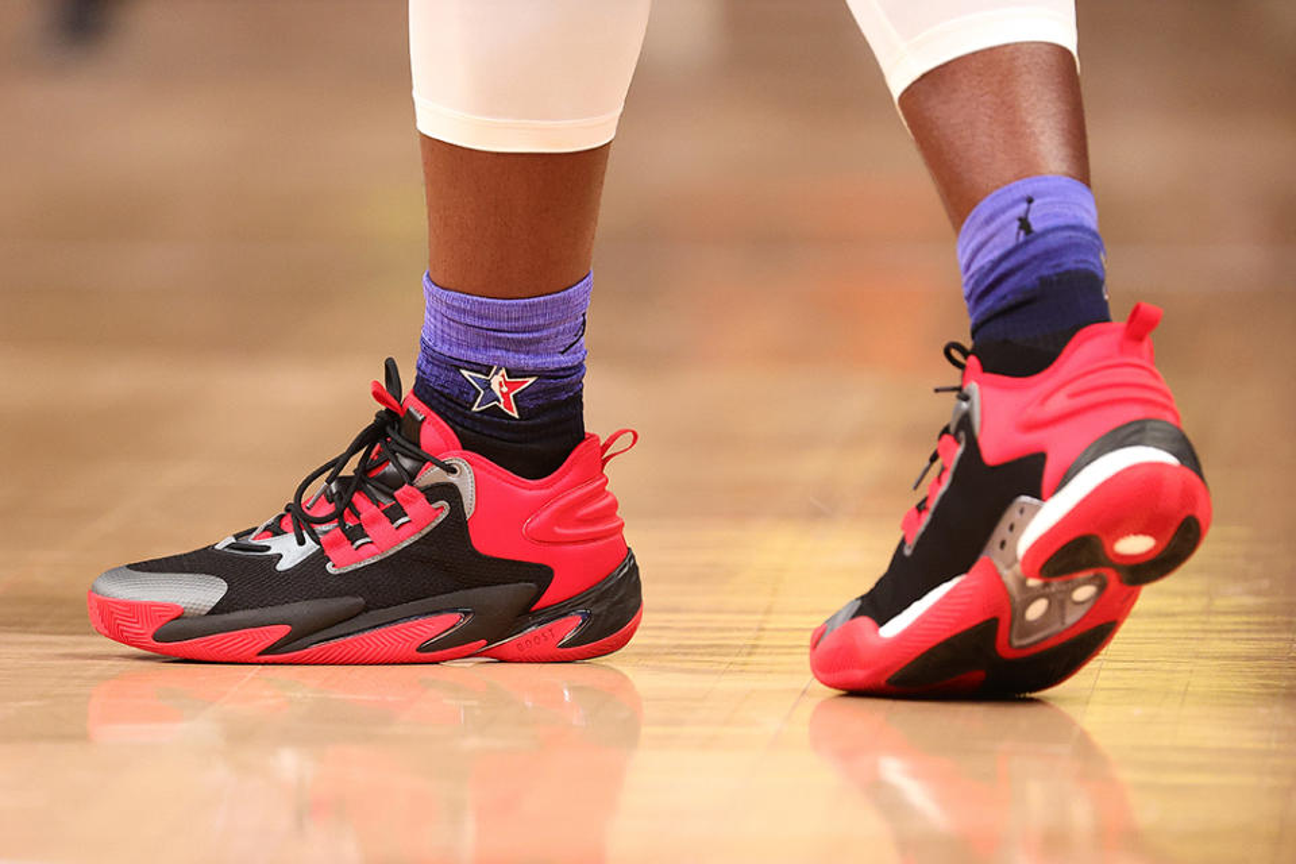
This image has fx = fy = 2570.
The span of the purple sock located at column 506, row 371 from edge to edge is 0.12 m.
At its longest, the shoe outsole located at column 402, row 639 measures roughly 0.31 m.
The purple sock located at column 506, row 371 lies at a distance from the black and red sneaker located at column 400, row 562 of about 0.13 m.
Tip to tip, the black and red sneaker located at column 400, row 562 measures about 0.32 m.
